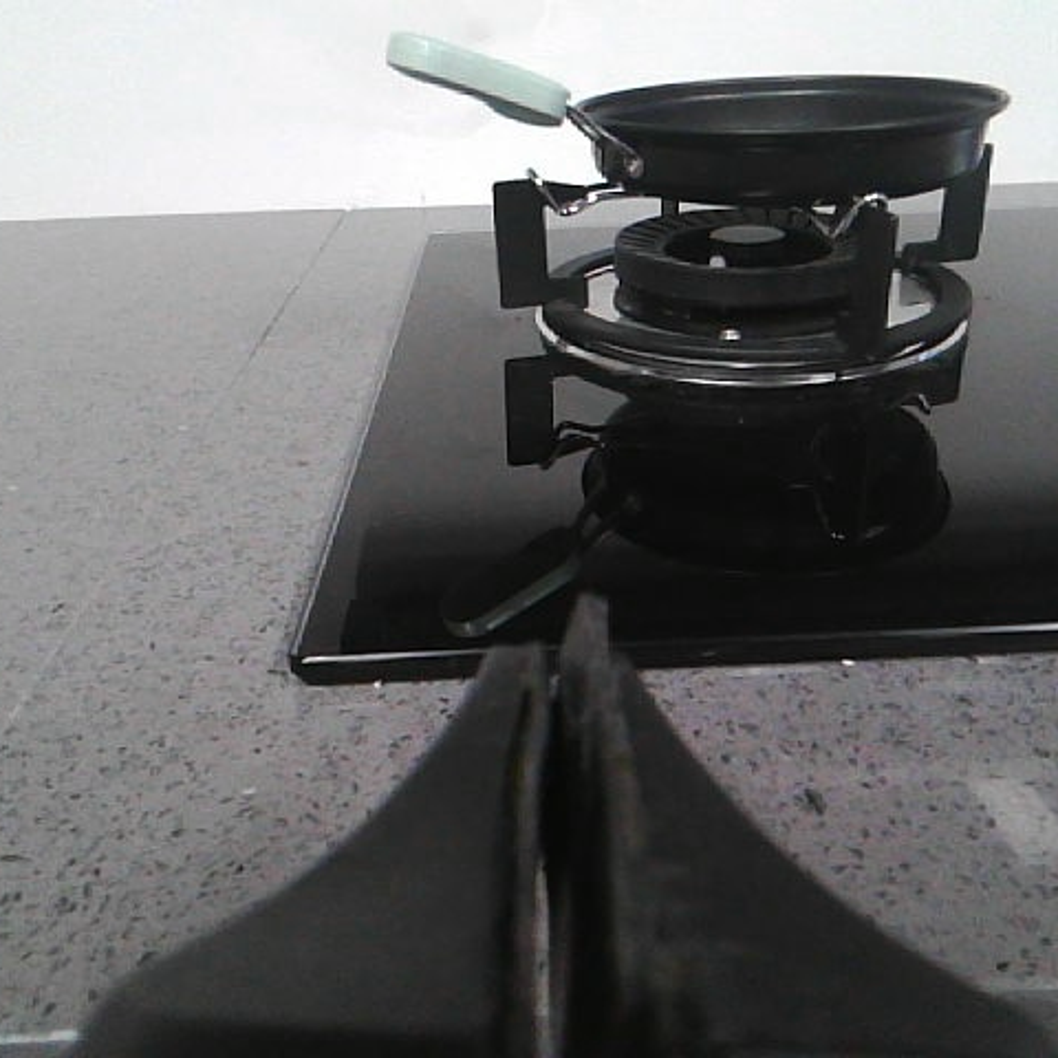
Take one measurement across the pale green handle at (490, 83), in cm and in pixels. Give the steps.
Actual size ≈ 6.5 cm
Edges: (388, 42), (568, 114)
Size in pixels = √((568 - 388)² + (114 - 42)²) = 194 px
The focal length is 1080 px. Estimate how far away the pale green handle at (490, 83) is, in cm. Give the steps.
Depth = focal length · actual size / size in pixels = 1080 · 6.5 / 194 = 36.2 cm
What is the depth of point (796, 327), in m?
0.401
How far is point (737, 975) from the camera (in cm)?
6.1
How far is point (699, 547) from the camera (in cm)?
28.8
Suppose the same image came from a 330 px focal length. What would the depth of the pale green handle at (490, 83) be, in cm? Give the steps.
Depth = focal length · actual size / size in pixels = 330 · 6.5 / 194 = 11.1 cm
